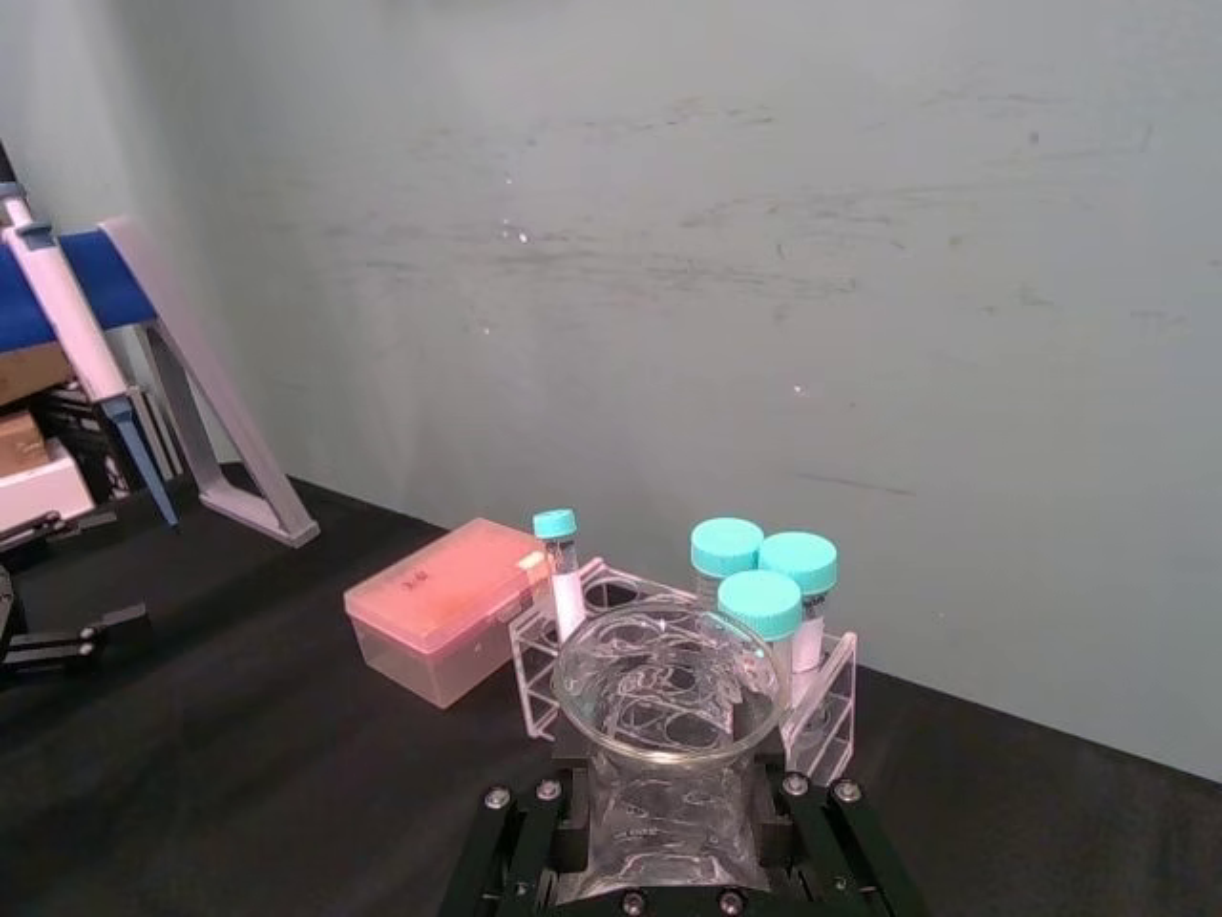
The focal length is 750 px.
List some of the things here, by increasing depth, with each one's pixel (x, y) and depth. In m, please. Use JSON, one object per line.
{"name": "tube with teal cap", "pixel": [768, 602], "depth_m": 0.302}
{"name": "tube with teal cap", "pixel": [810, 560], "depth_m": 0.325}
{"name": "tube with teal cap", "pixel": [720, 547], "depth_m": 0.343}
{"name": "tube with teal cap", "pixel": [556, 528], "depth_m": 0.383}
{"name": "pink plastic box", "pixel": [434, 621], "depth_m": 0.432}
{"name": "pipette stand", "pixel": [119, 272], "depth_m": 0.557}

